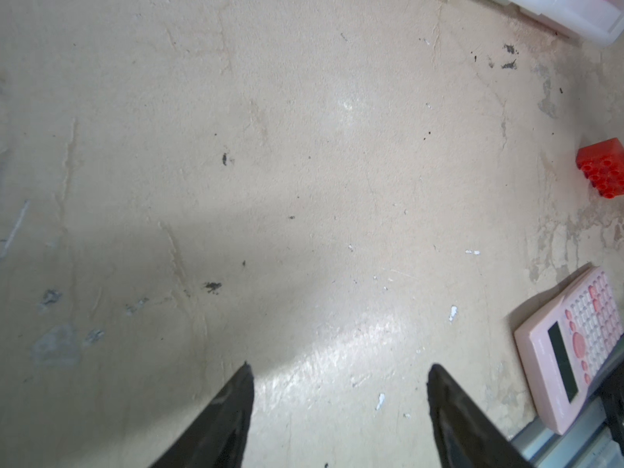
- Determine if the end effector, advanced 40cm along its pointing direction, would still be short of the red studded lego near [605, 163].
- No.
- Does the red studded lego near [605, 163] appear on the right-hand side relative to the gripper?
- Yes.
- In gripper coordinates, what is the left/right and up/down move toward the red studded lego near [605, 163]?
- 27.9cm to the right; 2.1cm up.
